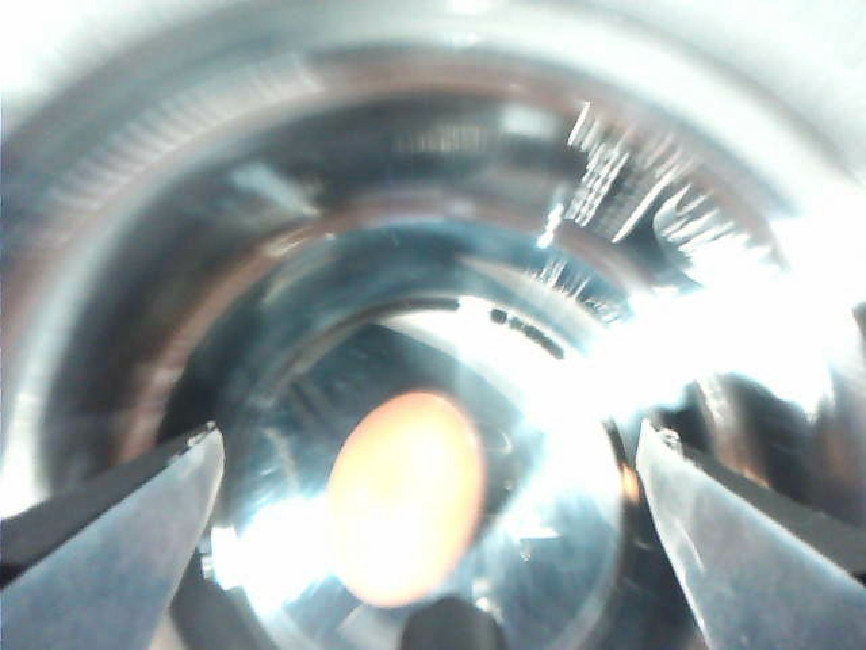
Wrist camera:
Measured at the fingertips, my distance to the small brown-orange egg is 2.4 in.
